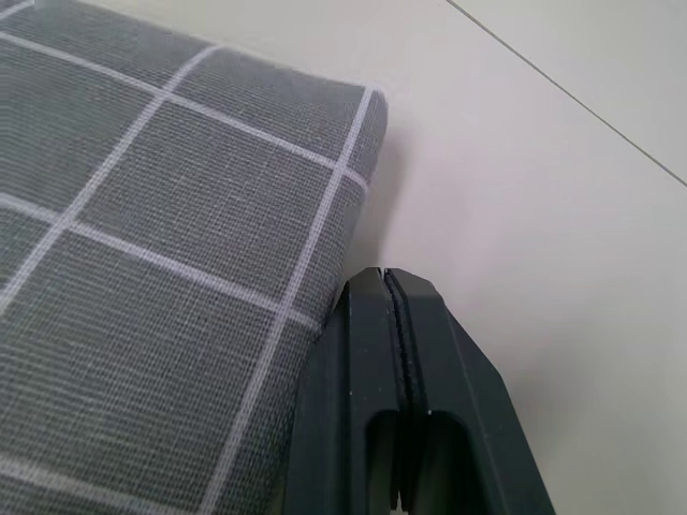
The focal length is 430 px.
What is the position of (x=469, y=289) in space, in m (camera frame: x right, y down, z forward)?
(0.033, 0.008, 0.106)

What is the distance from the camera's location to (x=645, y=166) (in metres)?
0.148

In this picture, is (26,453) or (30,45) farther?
(30,45)

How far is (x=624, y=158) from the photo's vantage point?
14.7 centimetres

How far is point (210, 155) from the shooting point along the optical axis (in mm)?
87

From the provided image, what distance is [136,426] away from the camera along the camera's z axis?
64 millimetres

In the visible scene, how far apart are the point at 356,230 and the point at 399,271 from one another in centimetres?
2.5

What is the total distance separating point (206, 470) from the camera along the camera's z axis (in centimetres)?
6.4

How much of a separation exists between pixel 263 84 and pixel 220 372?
67 millimetres

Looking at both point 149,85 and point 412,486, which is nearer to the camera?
point 412,486

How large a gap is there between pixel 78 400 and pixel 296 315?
36 mm

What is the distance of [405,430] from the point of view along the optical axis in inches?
2.32

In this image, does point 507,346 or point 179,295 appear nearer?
point 179,295

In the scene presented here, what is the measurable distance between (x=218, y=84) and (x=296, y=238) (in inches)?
1.70

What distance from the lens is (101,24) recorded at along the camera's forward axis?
99 mm

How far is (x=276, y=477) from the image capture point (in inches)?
2.68

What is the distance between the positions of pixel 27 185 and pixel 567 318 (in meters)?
0.124

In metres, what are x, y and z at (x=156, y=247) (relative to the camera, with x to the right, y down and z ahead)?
(-0.033, -0.002, 0.076)

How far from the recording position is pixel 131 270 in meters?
0.073

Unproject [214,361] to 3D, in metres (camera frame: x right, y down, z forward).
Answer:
(-0.020, 0.017, 0.070)

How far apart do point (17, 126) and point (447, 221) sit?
0.100m
